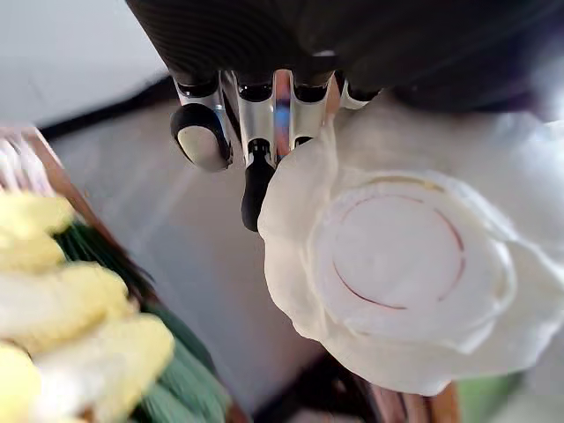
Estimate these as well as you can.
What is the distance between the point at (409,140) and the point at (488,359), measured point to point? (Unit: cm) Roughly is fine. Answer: Around 6 cm, point to point.
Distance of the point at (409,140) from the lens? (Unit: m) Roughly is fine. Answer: Around 0.07 m.
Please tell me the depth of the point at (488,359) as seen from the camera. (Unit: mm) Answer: 74 mm, roughly.
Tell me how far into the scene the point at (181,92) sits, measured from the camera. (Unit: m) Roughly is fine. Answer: Somewhere near 0.11 m.
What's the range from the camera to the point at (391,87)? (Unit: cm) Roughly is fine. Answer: The point at (391,87) sits about 6 cm away.
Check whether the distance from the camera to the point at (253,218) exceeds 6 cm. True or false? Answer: True.
